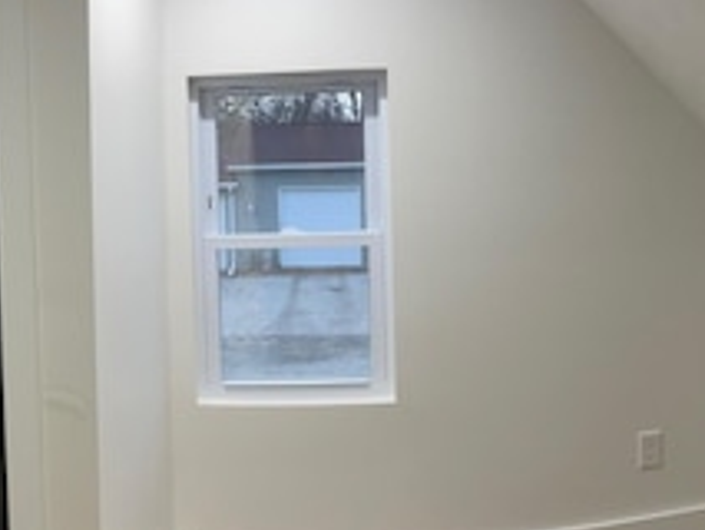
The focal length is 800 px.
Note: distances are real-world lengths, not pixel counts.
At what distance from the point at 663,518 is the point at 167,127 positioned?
6.88 ft

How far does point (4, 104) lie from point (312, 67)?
3.08ft

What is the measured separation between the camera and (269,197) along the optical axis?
8.92ft

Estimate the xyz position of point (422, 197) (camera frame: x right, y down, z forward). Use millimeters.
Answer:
(240, -211, 2567)

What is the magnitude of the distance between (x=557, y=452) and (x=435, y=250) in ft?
2.63

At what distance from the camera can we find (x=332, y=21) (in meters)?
2.56

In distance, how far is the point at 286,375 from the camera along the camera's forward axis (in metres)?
2.73

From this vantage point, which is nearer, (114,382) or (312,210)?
(114,382)

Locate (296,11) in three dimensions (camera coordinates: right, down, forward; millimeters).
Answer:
(-154, -780, 2568)

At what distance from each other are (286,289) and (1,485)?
1042 mm

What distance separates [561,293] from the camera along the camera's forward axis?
2594mm

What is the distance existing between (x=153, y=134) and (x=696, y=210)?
69.5 inches

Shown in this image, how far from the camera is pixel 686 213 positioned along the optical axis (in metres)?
2.61

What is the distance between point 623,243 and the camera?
261 cm

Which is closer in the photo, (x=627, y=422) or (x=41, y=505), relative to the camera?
(x=41, y=505)

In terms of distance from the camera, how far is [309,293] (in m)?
2.72

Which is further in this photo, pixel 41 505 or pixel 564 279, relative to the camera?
pixel 564 279

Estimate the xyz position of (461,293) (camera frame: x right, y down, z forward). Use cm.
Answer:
(37, 10, 258)

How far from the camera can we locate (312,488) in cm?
260

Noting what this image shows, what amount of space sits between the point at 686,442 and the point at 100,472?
6.26 ft

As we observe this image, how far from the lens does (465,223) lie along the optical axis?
8.42 ft
